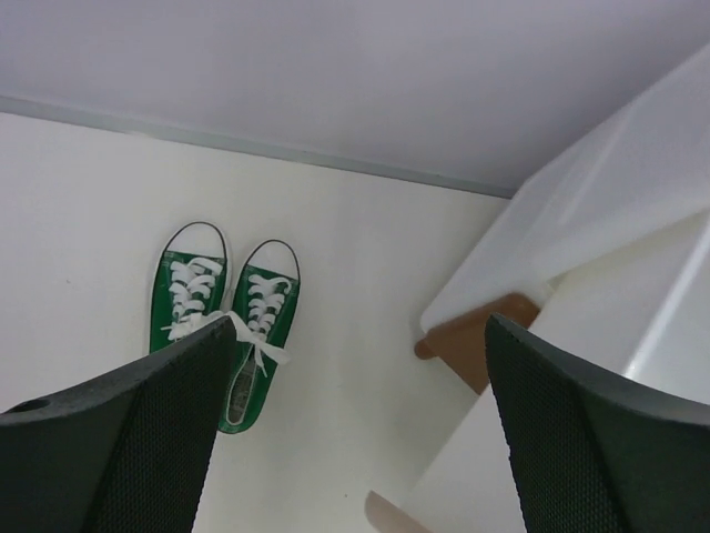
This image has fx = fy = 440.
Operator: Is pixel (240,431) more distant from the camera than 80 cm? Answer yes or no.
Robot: No.
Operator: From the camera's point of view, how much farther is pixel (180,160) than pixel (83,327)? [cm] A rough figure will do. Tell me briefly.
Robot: About 12 cm.
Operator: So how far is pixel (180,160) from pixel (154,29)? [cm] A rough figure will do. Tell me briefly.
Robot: 18 cm
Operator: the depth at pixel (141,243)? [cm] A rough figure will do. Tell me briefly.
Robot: Close to 57 cm.
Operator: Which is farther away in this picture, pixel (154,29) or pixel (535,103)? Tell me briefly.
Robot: Looks like pixel (535,103).
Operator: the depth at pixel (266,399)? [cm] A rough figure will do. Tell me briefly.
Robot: About 56 cm from the camera.
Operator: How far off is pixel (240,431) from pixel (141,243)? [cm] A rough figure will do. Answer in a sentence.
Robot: That's roughly 28 cm.
